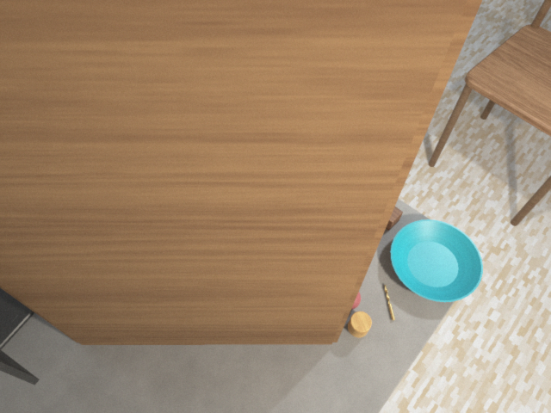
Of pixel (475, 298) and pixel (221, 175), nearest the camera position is pixel (221, 175).
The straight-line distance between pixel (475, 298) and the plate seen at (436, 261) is eighty-six centimetres.
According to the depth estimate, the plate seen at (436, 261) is eighty centimetres from the camera.
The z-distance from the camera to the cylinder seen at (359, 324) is seventy-one centimetres.
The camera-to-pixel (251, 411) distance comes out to sixty-seven centimetres.
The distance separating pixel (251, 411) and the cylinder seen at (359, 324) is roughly twenty-one centimetres.
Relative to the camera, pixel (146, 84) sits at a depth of twenty-six centimetres.
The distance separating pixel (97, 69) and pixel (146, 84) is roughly three centimetres.
